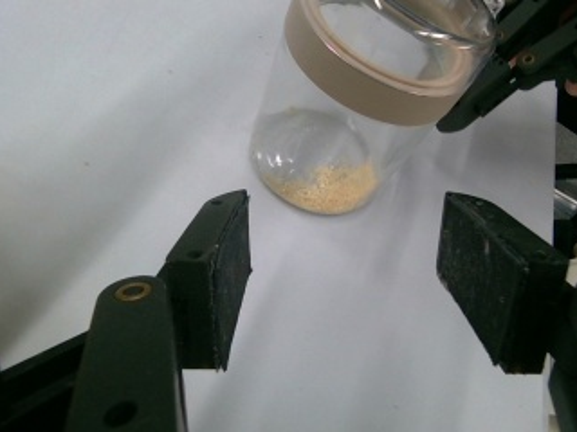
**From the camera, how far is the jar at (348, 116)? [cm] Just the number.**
16.7

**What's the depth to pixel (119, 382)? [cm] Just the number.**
5.2

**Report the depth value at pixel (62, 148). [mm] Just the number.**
188

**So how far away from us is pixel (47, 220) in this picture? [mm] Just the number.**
171

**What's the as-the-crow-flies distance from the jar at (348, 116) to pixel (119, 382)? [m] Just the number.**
0.141

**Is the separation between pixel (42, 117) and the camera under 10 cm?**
no

